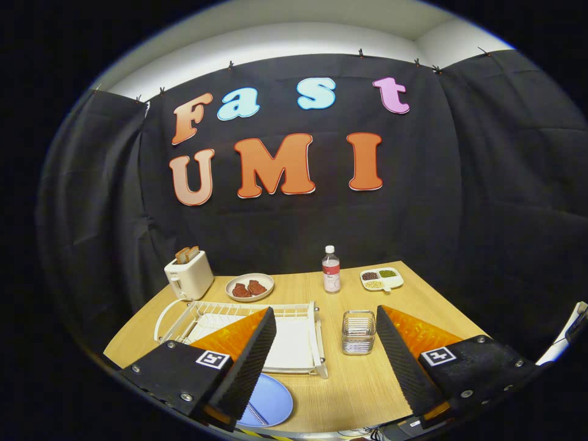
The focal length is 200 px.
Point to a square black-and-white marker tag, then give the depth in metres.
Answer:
[212,358], 0.064 metres

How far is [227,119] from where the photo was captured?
0.810 m

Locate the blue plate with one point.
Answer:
[269,400]

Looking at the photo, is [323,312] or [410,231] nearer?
[323,312]

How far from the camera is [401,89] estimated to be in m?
0.685

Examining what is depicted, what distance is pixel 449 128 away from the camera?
666 millimetres

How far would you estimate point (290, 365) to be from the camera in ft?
1.085

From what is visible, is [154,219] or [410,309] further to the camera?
[154,219]

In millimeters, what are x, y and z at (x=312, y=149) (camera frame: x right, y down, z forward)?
(70, -346, 796)

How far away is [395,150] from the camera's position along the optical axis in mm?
754

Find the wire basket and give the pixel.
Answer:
(359,331)

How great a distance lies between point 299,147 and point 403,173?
1.551 feet

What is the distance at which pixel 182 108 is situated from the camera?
815 millimetres

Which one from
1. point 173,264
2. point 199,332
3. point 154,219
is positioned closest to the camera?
point 199,332

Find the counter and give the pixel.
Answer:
[348, 386]

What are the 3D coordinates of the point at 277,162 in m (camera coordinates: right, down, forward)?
(-0.077, -0.281, 0.821)

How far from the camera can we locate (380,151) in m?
0.765

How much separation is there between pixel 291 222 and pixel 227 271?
0.431 meters

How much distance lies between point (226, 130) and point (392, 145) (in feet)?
2.497

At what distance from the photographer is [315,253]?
869 mm

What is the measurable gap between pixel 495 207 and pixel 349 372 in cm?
89.4
